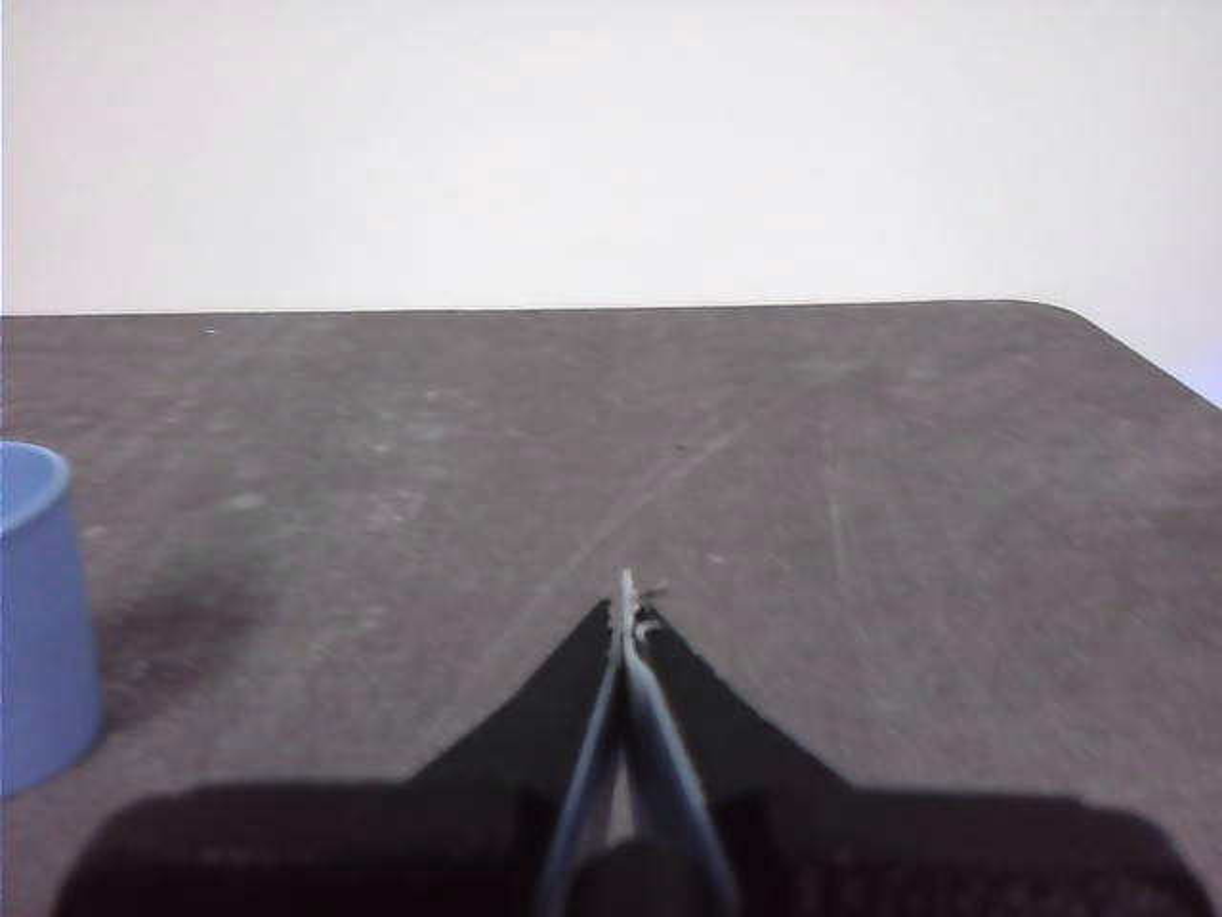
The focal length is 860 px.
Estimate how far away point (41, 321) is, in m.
0.738
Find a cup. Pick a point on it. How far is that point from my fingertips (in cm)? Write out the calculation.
Where the fingertips would meet: pixel (625, 621), depth ~ 13.4 cm
Cup: pixel (48, 658), depth ~ 28.0 cm
Forward = object depth - fingertip depth = 28.0 - 13.4 = 14.6 cm
Right of the fingertips ~ -18.7 cm
Down from the fingertips ~ 4.0 cm
Distance = sqrt(forward**2 + right**2 + down**2) = sqrt(14.6**2 + (-18.7)**2 + 4.0**2) = 24.1 cm
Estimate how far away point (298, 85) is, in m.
0.687
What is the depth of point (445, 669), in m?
0.357
